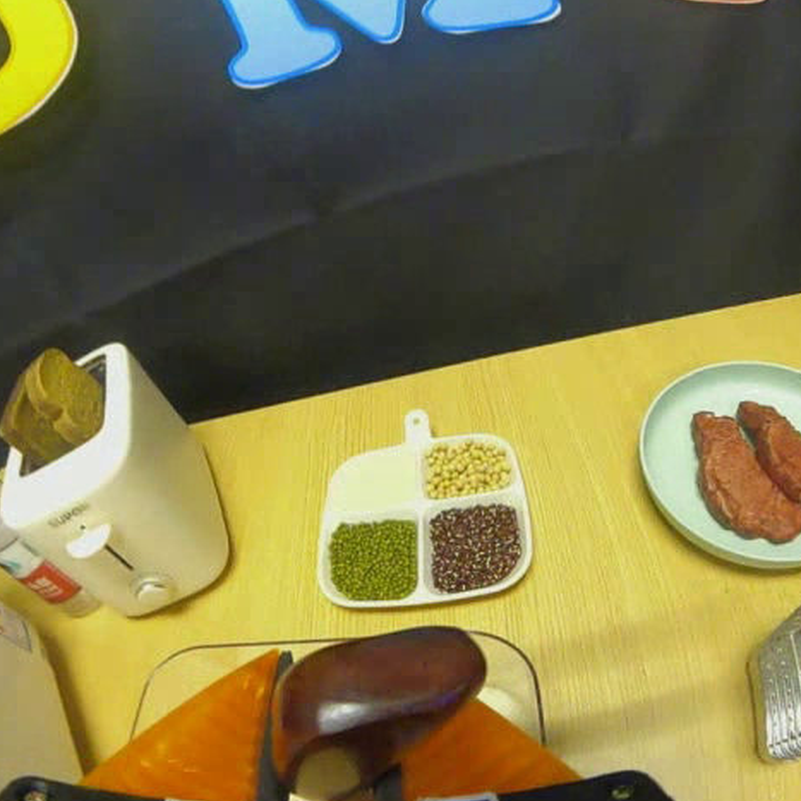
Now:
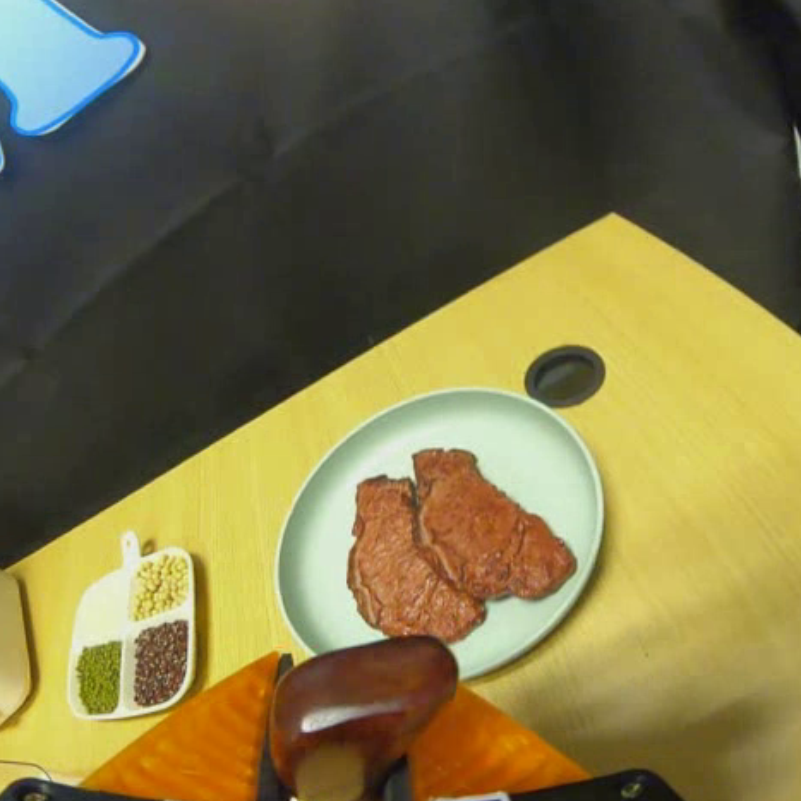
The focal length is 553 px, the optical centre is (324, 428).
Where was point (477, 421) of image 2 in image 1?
[785, 391]
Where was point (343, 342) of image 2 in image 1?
[614, 310]
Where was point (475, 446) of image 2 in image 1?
[783, 408]
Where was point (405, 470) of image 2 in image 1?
[729, 412]
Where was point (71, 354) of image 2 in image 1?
[378, 230]
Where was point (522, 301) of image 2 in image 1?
[787, 323]
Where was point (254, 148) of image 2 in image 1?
[626, 127]
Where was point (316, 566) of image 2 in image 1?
[667, 469]
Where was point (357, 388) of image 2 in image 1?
[659, 346]
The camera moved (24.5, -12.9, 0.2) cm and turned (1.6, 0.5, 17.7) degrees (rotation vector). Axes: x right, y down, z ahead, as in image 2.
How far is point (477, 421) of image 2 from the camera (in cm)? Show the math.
Match in image 1: (785, 391)
Lens distortion: too large to triangulate
Depth ~ 33.4 cm
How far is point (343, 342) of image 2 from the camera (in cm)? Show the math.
Match in image 1: (614, 310)
Lens distortion: too large to triangulate
Depth ~ 56.1 cm
